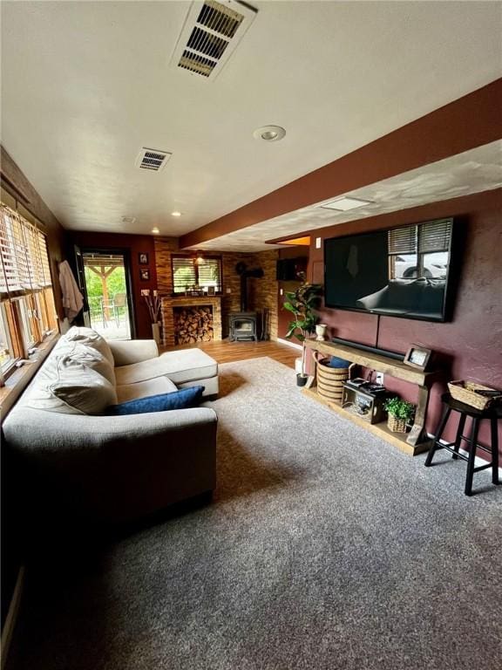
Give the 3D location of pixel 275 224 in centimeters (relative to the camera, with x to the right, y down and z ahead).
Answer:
(28, -123, 306)

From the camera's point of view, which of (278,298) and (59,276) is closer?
(59,276)

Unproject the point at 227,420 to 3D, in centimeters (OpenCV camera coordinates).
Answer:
(-25, 89, 282)

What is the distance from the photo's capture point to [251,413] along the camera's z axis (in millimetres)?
2955

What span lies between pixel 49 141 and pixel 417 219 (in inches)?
111

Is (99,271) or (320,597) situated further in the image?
(99,271)

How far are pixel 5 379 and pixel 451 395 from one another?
3027mm

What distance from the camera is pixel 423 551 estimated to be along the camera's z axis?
1467 millimetres

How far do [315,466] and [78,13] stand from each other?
2.65m

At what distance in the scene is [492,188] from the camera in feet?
6.21

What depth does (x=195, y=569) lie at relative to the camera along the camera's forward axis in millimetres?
1379

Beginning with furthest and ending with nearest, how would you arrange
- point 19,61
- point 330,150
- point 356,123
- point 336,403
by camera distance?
point 336,403
point 330,150
point 356,123
point 19,61

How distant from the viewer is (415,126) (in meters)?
1.43

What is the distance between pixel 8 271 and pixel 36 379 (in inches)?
30.4

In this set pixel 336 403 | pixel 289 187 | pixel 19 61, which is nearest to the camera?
pixel 19 61

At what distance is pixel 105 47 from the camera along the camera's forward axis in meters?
1.01

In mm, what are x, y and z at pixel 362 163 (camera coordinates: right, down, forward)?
(706, -1088, 1734)

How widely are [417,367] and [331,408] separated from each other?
103 centimetres

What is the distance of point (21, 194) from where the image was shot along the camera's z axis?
2.08m

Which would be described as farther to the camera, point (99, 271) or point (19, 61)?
point (99, 271)

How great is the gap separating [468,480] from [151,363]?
3.10 m

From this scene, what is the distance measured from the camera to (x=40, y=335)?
267 cm

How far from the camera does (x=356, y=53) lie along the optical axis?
1.02 metres
